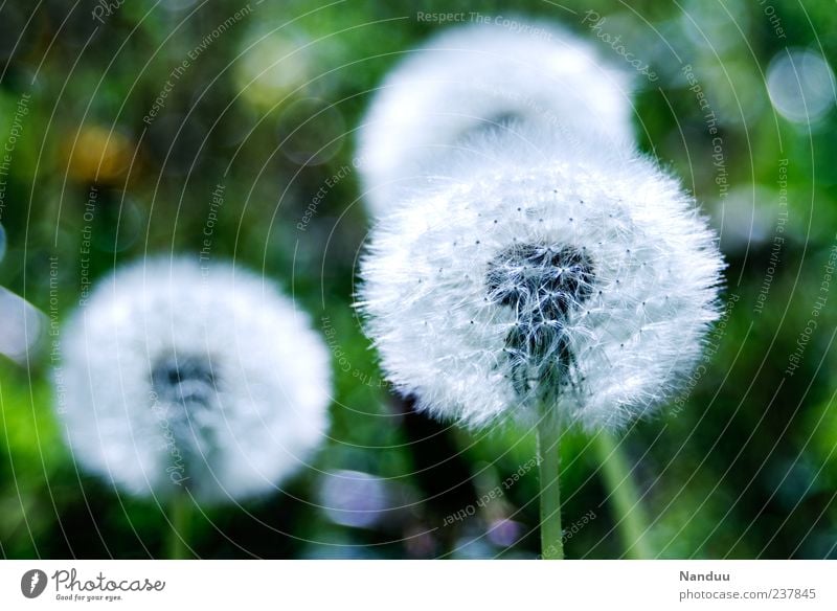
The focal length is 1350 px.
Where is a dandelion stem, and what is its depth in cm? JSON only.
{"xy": [549, 489], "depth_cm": 16.3}
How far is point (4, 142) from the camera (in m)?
0.22
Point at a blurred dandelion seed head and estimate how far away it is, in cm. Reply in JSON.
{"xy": [484, 99], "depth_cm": 21.5}
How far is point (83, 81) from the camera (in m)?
0.23
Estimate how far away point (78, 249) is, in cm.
22.2
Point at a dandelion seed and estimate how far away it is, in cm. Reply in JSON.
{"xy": [542, 283], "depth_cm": 17.0}
